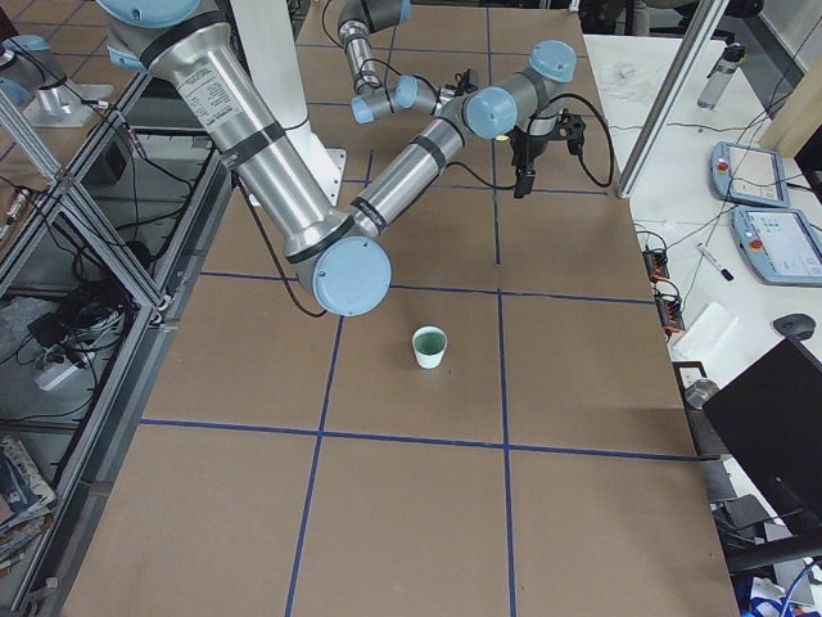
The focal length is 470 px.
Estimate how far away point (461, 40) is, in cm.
198.8
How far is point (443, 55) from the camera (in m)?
1.93
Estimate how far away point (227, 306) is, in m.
1.21
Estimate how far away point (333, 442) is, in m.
1.01
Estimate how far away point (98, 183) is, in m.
2.50
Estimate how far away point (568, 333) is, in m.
1.17
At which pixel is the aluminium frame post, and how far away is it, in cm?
(707, 21), 101.5 cm
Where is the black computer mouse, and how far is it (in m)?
(794, 324), 1.276 m
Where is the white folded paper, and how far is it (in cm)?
(709, 337), 126.4 cm
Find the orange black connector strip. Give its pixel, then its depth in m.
(656, 262), 1.377 m
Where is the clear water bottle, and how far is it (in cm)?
(734, 53), 175.1 cm
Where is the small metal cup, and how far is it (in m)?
(699, 392), 1.090 m
